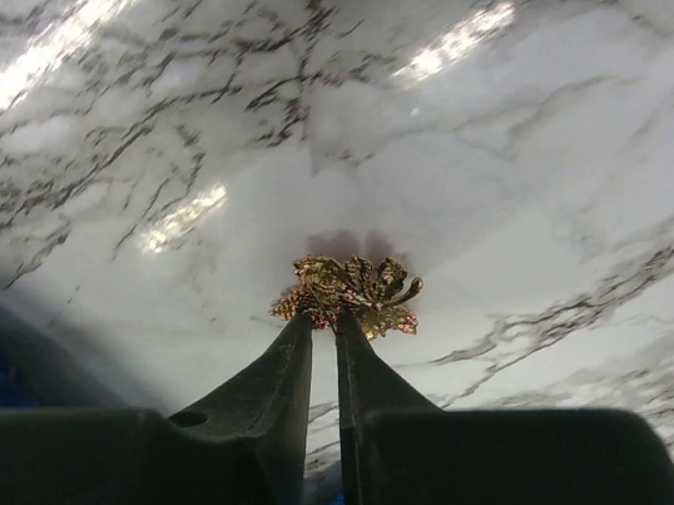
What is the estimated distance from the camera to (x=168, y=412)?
6.97 inches

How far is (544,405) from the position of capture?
191 millimetres

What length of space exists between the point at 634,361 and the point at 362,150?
13.5cm

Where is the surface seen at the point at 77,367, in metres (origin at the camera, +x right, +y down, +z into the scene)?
(-0.085, 0.038, 0.160)

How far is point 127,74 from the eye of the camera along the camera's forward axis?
10.6cm

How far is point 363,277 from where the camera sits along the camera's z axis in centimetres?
14.0

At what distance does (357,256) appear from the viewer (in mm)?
140

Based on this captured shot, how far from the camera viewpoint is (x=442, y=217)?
0.13 meters

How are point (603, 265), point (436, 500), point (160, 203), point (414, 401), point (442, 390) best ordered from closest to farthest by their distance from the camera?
point (436, 500) < point (414, 401) < point (160, 203) < point (603, 265) < point (442, 390)

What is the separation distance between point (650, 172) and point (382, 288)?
3.09 inches

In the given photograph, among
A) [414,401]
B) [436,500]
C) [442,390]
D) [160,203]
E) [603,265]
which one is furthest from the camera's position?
[442,390]

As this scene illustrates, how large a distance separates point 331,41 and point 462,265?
2.88 inches

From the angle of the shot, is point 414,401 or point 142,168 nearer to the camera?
point 414,401

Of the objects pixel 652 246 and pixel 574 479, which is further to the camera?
pixel 652 246

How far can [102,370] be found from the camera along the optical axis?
16.1 cm

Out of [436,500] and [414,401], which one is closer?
[436,500]

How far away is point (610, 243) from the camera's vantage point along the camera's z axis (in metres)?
0.14

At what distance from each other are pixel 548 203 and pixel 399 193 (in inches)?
1.64

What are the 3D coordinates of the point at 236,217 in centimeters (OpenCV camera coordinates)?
(-2.6, -0.9, 13.0)

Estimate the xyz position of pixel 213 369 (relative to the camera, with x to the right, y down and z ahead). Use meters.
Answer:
(-0.041, 0.039, 0.165)

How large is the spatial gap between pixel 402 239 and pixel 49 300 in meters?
0.10

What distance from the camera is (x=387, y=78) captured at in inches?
4.34

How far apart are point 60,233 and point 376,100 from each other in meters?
0.09
